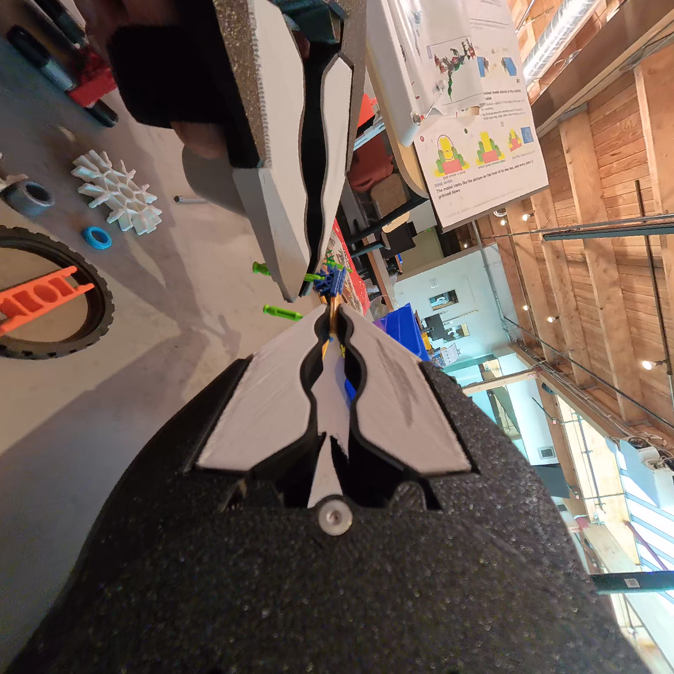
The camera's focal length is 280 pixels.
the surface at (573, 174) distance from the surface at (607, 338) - 234.4 cm
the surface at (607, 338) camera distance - 411.8 cm
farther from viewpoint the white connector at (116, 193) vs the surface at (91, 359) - the white connector at (116, 193)
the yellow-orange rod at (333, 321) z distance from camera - 13.1 cm
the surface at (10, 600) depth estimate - 7.3 cm
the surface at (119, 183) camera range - 13.7 cm
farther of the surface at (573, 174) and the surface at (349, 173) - the surface at (573, 174)
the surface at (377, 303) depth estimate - 452.6 cm
